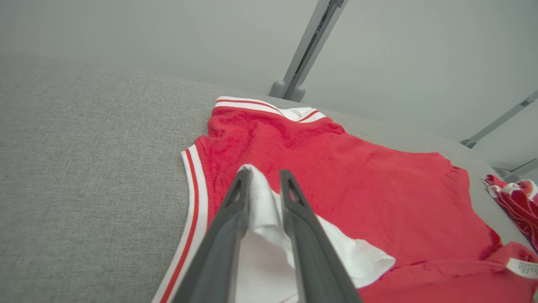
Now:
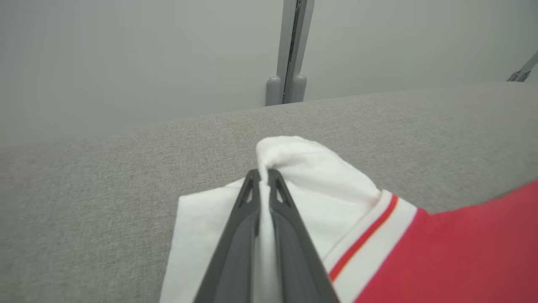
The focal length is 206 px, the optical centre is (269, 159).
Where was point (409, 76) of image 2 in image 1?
[384, 113]
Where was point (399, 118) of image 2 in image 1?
[363, 132]
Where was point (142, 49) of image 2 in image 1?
[185, 24]
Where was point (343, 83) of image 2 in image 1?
[332, 103]
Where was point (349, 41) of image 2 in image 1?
[346, 71]
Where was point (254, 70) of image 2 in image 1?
[267, 71]
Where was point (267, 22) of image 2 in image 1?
[289, 37]
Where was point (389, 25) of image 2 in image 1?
[378, 69]
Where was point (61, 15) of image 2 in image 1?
out of view
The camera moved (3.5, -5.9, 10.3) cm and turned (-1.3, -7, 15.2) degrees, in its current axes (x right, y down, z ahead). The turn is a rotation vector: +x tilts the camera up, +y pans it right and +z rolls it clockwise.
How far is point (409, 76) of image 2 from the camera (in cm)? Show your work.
Same point in image 1: (384, 113)
Lens distortion: small
Corrected for the turn = (384, 113) rotated by (1.3, 7, -15.2) degrees = (402, 70)
Disparity in x = 402 - 409 = -7 px, too small to triangulate
Depth: about 69.3 cm
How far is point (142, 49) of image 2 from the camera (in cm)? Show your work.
Same point in image 1: (185, 24)
Lens distortion: small
Corrected for the turn = (185, 24) rotated by (1.3, 7, -15.2) degrees = (181, 47)
Disparity in x = 181 - 142 = 39 px
Pixels from centre = 181 - 269 = -88 px
Depth = (focal length * move right - pixels from centre * move ahead) / disparity = (206 * 3.5 - (-88) * 10.3) / 39 = (721 - (-906.4)) / 39 = 1627.4 / 39 = 41.7 cm
